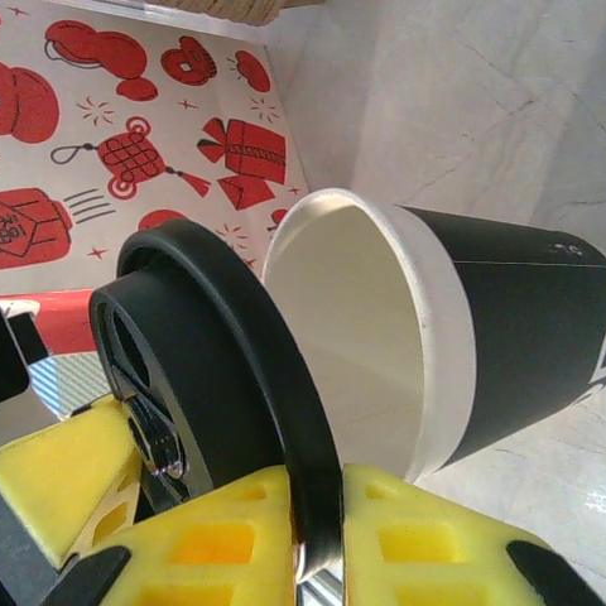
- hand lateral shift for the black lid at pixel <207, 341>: 2.1 centimetres left
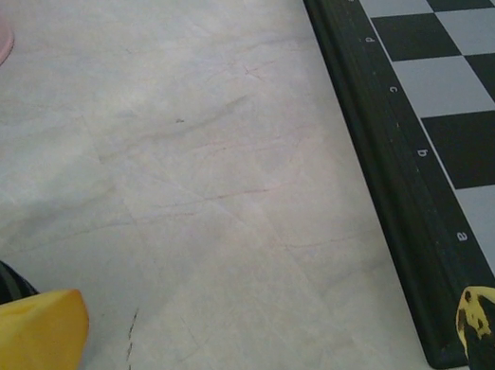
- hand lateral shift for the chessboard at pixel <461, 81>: 9.7 centimetres right
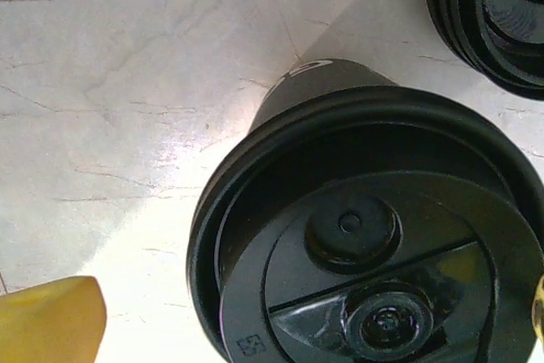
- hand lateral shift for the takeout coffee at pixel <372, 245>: 1.2 centimetres right
